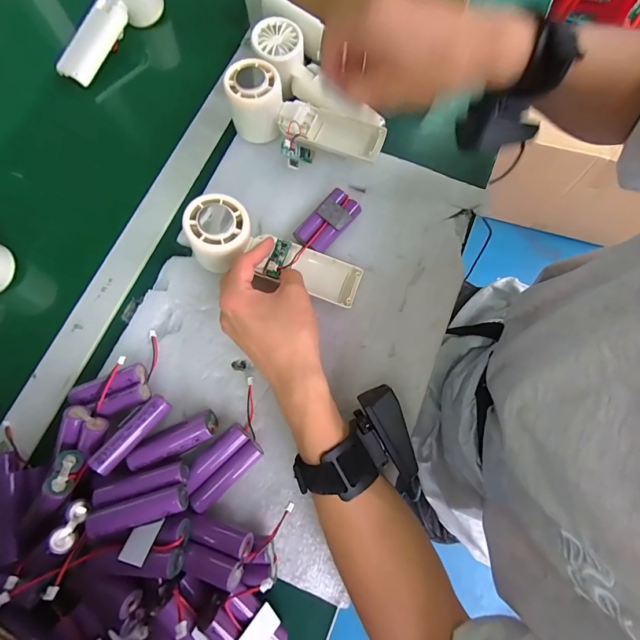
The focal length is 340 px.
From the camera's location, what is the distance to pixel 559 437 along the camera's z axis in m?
0.22

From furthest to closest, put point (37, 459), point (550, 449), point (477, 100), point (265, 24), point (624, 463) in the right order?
point (265, 24), point (37, 459), point (477, 100), point (550, 449), point (624, 463)

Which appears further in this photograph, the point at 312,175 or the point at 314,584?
the point at 312,175

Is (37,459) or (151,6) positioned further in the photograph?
(151,6)

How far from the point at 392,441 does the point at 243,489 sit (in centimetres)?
13.1

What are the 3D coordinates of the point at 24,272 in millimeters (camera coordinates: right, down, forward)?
(-329, -53, 381)

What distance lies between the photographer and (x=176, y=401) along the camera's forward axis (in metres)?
0.31

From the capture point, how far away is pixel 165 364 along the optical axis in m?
0.32

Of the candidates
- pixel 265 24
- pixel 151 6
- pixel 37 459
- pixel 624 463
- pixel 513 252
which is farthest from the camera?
pixel 513 252

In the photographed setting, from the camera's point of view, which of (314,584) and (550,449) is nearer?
(550,449)

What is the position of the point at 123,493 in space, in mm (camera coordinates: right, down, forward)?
(-145, 128, 253)

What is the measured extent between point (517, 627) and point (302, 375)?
0.22 m

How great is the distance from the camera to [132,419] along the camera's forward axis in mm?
270

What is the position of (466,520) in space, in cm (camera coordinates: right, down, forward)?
(16.7, 22.9, 39.1)

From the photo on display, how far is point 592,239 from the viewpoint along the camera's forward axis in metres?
1.10

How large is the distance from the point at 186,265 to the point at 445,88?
0.883 feet

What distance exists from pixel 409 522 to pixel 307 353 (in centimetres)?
14.5

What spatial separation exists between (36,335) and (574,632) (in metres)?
0.59

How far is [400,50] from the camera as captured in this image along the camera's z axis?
0.24m

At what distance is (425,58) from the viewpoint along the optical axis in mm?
244

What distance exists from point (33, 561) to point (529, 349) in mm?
432

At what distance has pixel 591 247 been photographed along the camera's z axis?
1111mm

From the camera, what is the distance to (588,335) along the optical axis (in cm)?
24.0
